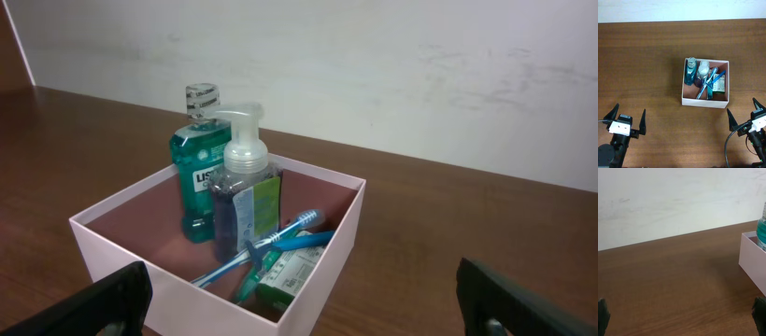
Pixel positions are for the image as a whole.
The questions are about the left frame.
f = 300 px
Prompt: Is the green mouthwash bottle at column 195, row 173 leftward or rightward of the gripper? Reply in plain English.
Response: To grasp the green mouthwash bottle at column 195, row 173, the jaws have to slide left.

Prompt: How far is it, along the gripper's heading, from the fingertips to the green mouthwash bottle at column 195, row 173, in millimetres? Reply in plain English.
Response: Moving straight along its axis, the tool tip reaches the level of the green mouthwash bottle at column 195, row 173 after 206 mm.

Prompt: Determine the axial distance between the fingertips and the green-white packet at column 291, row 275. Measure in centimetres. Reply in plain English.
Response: Depth-wise, along the approach, the green-white packet at column 291, row 275 lies in front of the fingers by 14.7 cm.

